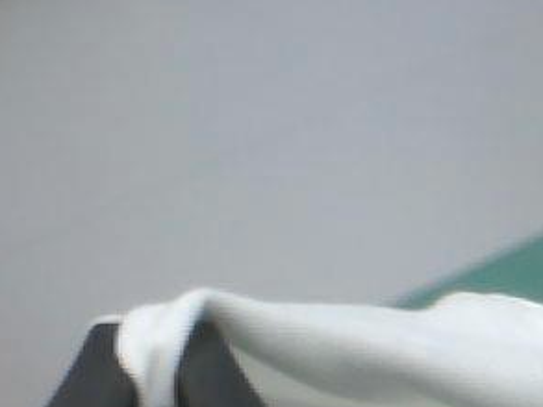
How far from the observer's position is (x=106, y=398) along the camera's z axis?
0.094m

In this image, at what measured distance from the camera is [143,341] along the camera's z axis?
109mm

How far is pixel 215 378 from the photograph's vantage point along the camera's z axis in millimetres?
100

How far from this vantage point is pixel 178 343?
108mm

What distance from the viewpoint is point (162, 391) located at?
0.344 feet
